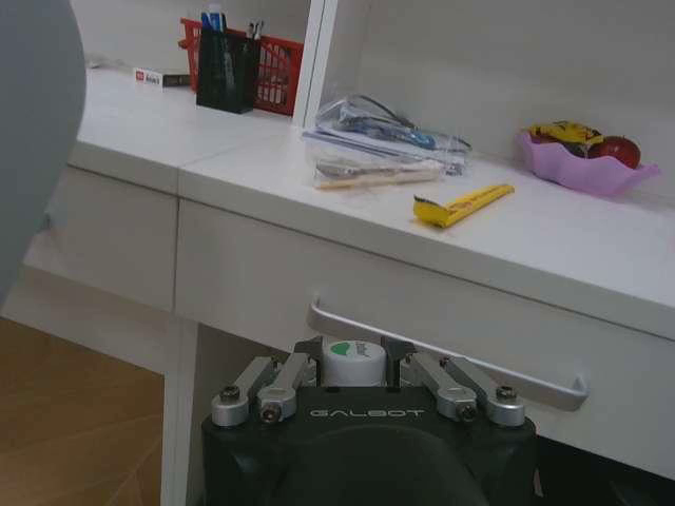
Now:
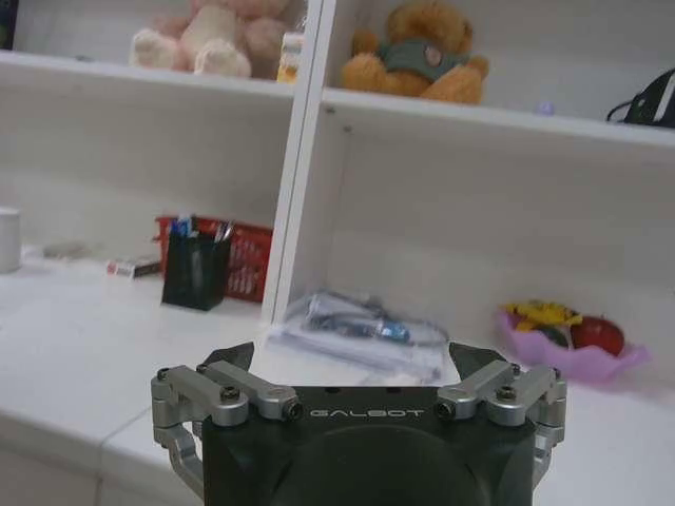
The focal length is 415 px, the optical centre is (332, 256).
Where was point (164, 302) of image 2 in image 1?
[198, 103]
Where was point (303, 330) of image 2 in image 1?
[334, 129]
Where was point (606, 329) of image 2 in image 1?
[624, 149]
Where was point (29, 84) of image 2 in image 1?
out of view
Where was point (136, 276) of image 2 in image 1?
[165, 85]
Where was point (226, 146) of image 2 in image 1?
out of view
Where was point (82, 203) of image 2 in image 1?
[96, 13]
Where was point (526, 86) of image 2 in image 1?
out of view
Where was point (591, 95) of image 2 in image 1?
out of view
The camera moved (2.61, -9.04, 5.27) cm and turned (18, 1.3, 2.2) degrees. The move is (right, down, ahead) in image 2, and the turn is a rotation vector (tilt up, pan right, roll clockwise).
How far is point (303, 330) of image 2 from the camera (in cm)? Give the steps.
In image 1: (334, 129)
Lens distortion: small
With the camera's turn undone = (334, 129) rotated by (-18, -1.3, -2.2) degrees = (322, 263)
Parallax in y = 263 - 330 = -67 px
Pixels from centre = 263 - 256 = 7 px
Depth = (focal length * move down - pixels from centre * move ahead) / parallax = (415 * (-9.04) - 7 * 5.27) / (-67) = (-3751.6 - 36.89) / (-67) = -3788.49 / (-67) = 56.5 cm
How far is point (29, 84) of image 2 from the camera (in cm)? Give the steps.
In image 1: out of view, so can't triangulate
Estimated depth: about 85.6 cm
